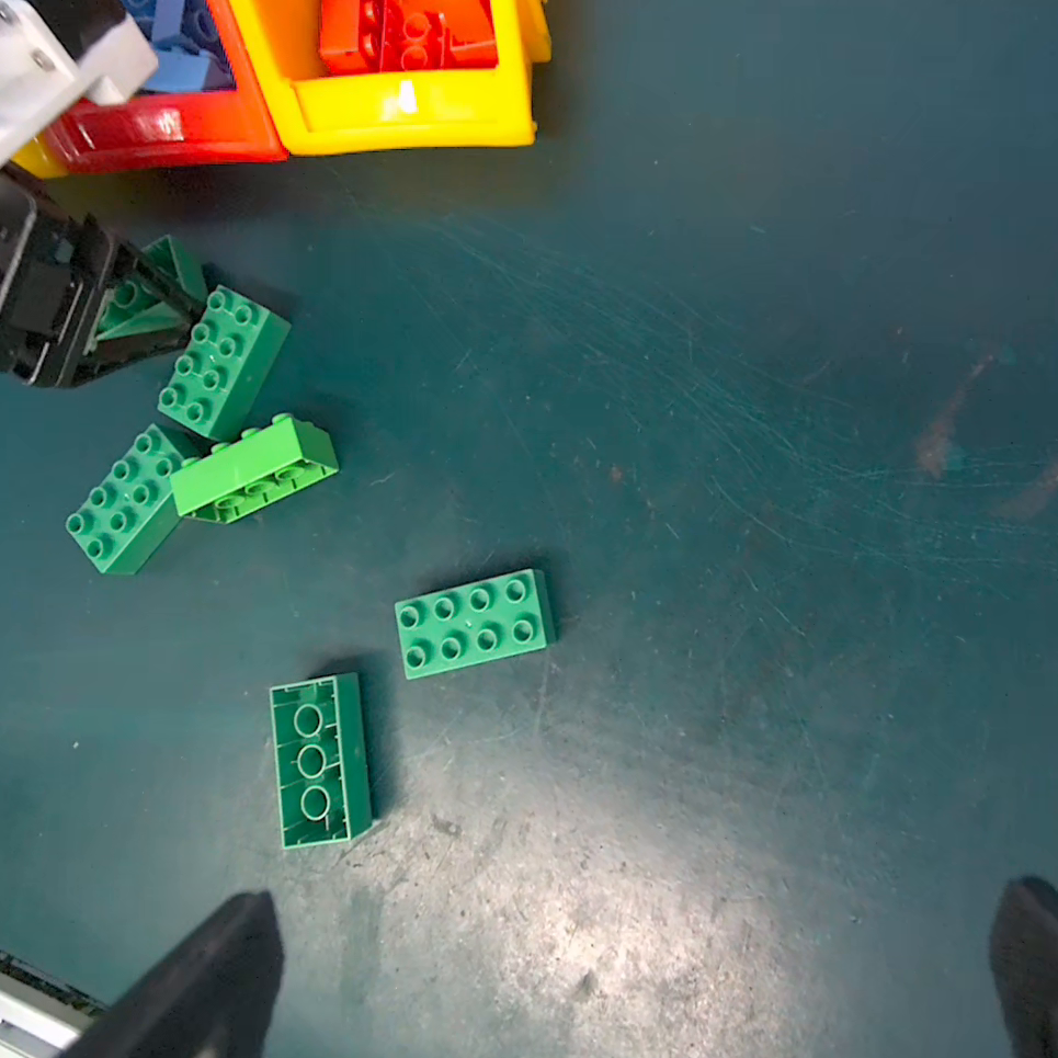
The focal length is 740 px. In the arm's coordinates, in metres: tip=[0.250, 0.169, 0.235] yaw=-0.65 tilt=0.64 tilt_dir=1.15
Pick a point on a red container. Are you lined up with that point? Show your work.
Red container: pixel (162, 127)
Spot straight below the gripper: (687, 731)
Error right in the image ≈ -0.239 m
Error up in the image ≈ 0.259 m
Image right, in the arm's axes = (cos(yaw), sin(yaw)) = (cos(-0.65), sin(-0.65)) = (0.796, -0.605)
Image up, in the arm's axes = (-sin(yaw), cos(yaw)) = (0.605, 0.796)
Move = error right × image right + error up × image up = -0.239 × (0.796, -0.605) + 0.259 × (0.605, 0.796) = (-0.034, 0.351) m
Target = tip + move = (0.250, 0.169) + (-0.034, 0.351) = (0.216, 0.520) m
Distance to move = √((-0.034)² + 0.351²) = 0.353 m
Lined up (within 0.02 m)? 0.353 ≥ 0.02, so no
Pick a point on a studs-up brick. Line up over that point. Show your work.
Studs-up brick: pixel (236, 342)
Spot straight below the gripper: (687, 731)
Error right in the image ≈ -0.205 m
Error up in the image ≈ 0.164 m
Image right, in the arm's axes = (cos(yaw), sin(yaw)) = (cos(-0.65), sin(-0.65)) = (0.796, -0.605)
Image up, in the arm's axes = (-sin(yaw), cos(yaw)) = (0.605, 0.796)
Move = error right × image right + error up × image up = -0.205 × (0.796, -0.605) + 0.164 × (0.605, 0.796) = (-0.064, 0.255) m
Target = tip + move = (0.250, 0.169) + (-0.064, 0.255) = (0.186, 0.424) m
Distance to move = √((-0.064)² + 0.255²) = 0.263 m
Already lined up (within 0.02 m)? 0.263 ≥ 0.02, so no
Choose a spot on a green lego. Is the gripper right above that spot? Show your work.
Green lego: pixel (485, 621)
Spot straight below the gripper: (687, 731)
Error right in the image ≈ -0.085 m
Error up in the image ≈ 0.044 m
Image right, in the arm's axes = (cos(yaw), sin(yaw)) = (cos(-0.65), sin(-0.65)) = (0.796, -0.605)
Image up, in the arm's axes = (-sin(yaw), cos(yaw)) = (0.605, 0.796)
Move = error right × image right + error up × image up = -0.085 × (0.796, -0.605) + 0.044 × (0.605, 0.796) = (-0.041, 0.086) m
Target = tip + move = (0.250, 0.169) + (-0.041, 0.086) = (0.209, 0.255) m
Distance to move = √((-0.041)² + 0.086²) = 0.095 m
Lined up (within 0.02 m)? 0.095 ≥ 0.02, so no
